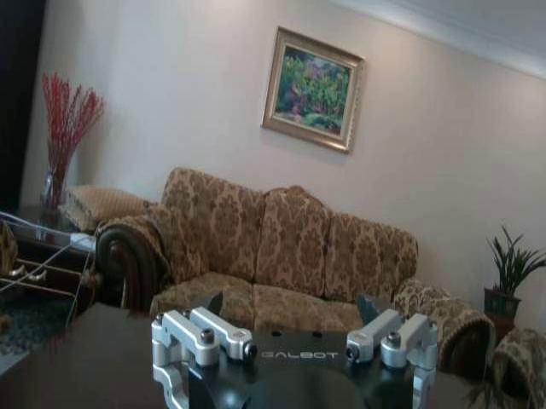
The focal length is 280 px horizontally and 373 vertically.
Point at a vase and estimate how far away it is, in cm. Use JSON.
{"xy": [52, 192], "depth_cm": 197.0}
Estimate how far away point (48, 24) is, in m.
2.145
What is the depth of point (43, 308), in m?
1.628
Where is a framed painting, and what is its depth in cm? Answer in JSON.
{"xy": [312, 89], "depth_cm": 238.7}
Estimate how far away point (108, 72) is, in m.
2.199
